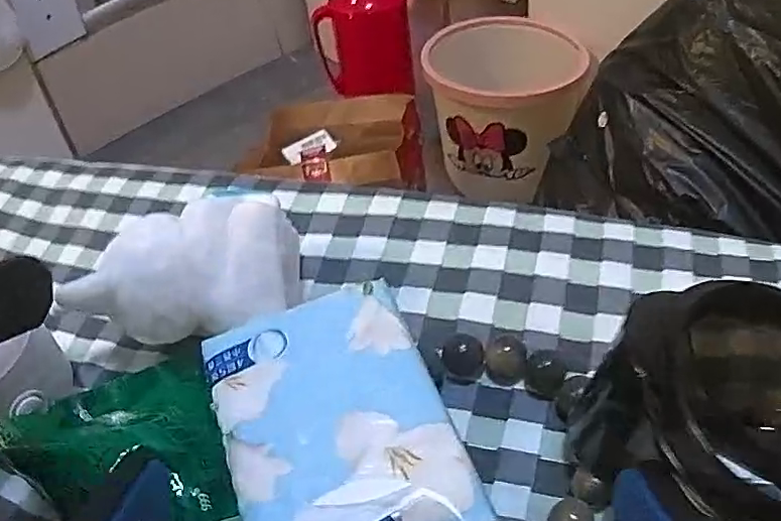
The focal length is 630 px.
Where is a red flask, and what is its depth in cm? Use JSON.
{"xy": [370, 7], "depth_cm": 83.6}
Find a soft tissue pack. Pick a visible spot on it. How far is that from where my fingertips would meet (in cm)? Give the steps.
Where the fingertips would meet: pixel (399, 463), depth ~ 12.9 cm
Soft tissue pack: pixel (358, 489), depth ~ 12.4 cm
Ahead = object depth - fingertip depth = 12.4 - 12.9 = -0.5 cm
Right of the fingertips ~ -0.9 cm
Down from the fingertips ~ 0.4 cm
Total distance = sqrt(ahead**2 + right**2 + down**2) = sqrt((-0.5)**2 + (-0.9)**2 + 0.4**2) = 1.1 cm
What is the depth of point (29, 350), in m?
0.156
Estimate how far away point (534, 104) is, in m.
0.760
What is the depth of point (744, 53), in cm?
50.3
